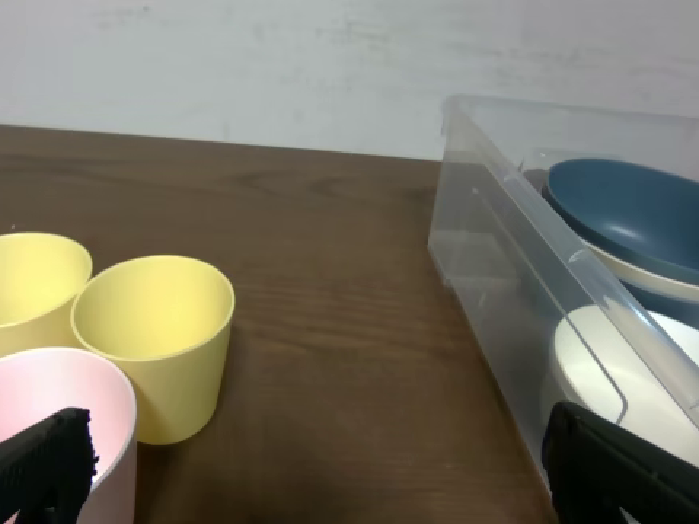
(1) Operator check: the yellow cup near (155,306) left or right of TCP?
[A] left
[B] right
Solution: A
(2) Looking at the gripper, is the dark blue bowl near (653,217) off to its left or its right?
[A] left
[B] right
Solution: B
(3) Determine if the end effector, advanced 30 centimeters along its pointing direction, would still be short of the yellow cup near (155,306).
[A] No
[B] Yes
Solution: A
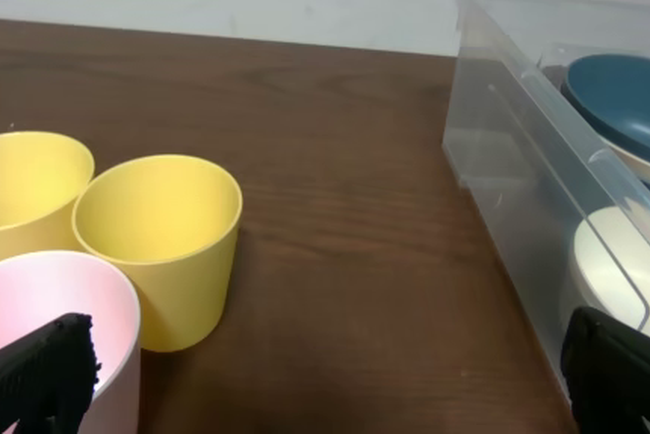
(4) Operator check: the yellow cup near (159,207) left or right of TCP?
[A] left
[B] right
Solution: A
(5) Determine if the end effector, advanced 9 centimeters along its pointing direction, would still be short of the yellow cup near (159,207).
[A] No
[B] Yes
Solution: B
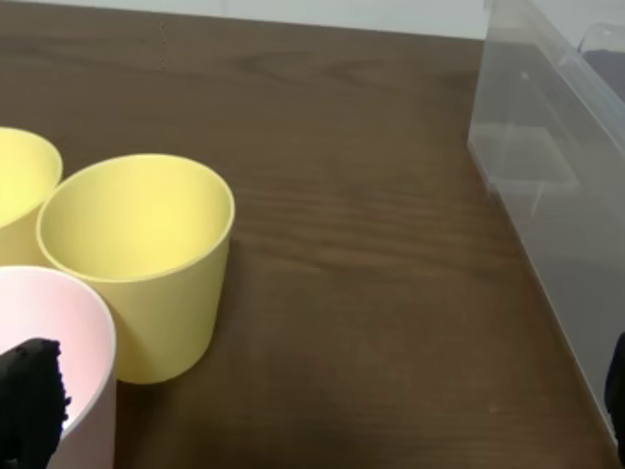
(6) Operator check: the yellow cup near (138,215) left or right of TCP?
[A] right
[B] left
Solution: B
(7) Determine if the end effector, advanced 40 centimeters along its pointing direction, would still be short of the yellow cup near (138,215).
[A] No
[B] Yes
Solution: A
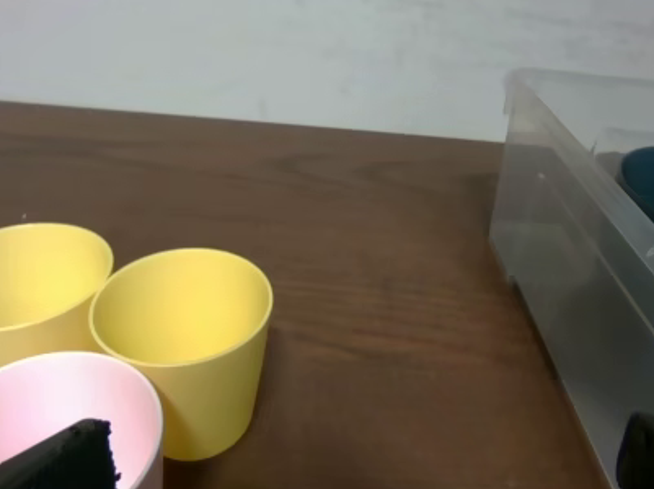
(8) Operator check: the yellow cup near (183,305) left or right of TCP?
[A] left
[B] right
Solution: A
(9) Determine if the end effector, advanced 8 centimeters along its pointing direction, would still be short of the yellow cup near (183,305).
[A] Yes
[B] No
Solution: A
